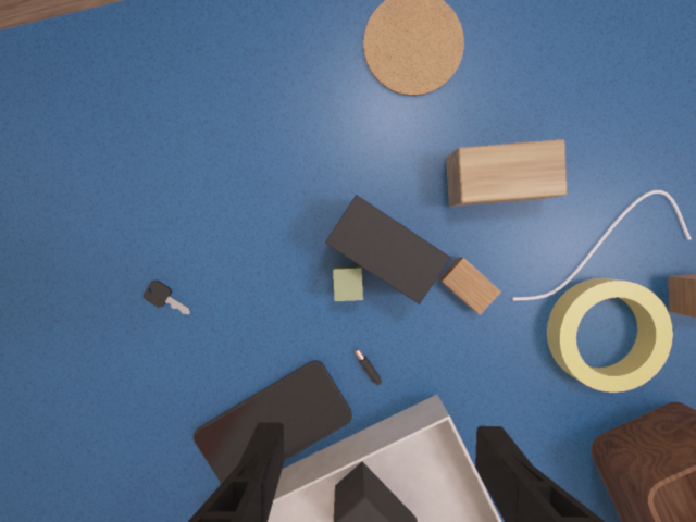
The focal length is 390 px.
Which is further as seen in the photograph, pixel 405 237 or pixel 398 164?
pixel 398 164

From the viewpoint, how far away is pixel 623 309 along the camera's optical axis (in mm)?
393

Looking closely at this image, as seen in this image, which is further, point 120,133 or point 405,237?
point 120,133

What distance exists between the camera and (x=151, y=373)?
395 mm

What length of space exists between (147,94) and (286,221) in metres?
0.180

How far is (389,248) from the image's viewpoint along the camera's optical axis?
12.73 inches

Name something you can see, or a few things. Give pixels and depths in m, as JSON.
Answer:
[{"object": "block", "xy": [348, 283], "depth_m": 0.350}, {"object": "key", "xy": [163, 297], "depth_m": 0.387}, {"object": "phone", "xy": [280, 401], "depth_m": 0.389}, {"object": "plug", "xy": [368, 368], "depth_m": 0.386}, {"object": "box", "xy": [387, 249], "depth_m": 0.323}]

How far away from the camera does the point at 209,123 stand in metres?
0.380

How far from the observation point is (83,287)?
0.390 metres

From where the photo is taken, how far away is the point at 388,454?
0.399m

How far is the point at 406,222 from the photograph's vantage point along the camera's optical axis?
38.7 cm

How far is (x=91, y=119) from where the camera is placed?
1.243ft

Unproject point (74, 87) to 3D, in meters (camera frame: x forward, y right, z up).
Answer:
(0.377, -0.262, 0.166)

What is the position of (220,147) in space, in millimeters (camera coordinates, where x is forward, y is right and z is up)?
(381, -124, 110)

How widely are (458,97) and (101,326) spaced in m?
0.417

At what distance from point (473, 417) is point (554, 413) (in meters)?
0.082

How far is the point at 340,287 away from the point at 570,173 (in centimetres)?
25.1
